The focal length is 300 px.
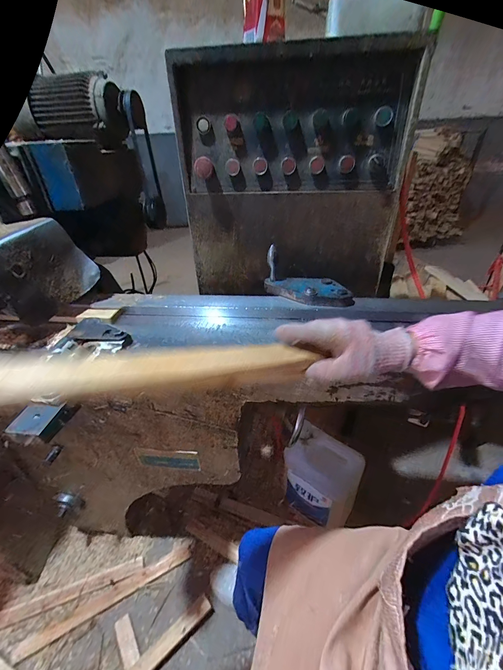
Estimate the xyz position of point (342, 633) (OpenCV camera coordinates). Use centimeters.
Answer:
(13.5, 44.4, 44.6)

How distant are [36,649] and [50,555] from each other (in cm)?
22.9

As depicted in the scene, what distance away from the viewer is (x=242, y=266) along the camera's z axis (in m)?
0.725

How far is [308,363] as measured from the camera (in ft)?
1.284

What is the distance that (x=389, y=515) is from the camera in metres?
1.066

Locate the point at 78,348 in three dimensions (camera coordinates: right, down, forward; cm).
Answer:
(-31.2, 2.5, 53.9)

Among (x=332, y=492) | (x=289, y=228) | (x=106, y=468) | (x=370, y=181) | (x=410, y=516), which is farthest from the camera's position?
(x=410, y=516)

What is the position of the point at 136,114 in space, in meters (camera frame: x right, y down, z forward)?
(-0.308, -0.588, 0.802)

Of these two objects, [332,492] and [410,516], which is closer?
[332,492]

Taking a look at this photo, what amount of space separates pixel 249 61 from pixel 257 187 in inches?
7.83

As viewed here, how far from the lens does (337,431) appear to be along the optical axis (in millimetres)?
1271

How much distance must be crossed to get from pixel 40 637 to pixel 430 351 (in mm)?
1212

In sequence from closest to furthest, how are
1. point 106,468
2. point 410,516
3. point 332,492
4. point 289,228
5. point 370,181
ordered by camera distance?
point 370,181 → point 289,228 → point 106,468 → point 332,492 → point 410,516

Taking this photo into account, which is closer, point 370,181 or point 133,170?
point 370,181

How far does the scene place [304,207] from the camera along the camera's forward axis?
63.8cm

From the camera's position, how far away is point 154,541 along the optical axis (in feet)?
3.291

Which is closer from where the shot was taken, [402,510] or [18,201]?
[18,201]

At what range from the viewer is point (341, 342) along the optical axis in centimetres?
38.7

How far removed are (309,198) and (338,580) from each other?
70.3 centimetres

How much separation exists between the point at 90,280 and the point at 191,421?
0.375m

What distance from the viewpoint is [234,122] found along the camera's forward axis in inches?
22.55

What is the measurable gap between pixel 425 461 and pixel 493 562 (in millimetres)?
1142

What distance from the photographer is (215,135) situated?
59.0cm
